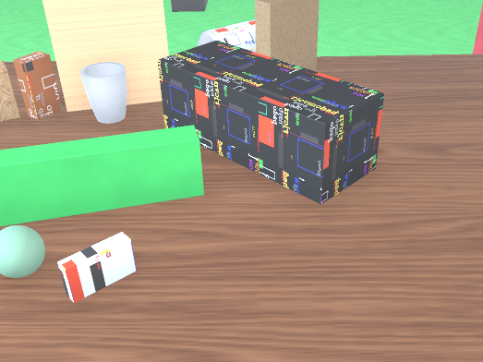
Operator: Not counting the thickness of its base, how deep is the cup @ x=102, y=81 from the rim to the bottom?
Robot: 0.061 m.
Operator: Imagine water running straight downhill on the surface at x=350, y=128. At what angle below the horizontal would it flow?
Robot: 90 deg.
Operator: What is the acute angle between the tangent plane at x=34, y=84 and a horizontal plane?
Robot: 90 deg.
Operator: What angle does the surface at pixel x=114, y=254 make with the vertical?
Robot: 0 deg.
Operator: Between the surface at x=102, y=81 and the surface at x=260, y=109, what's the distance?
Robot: 0.223 m.
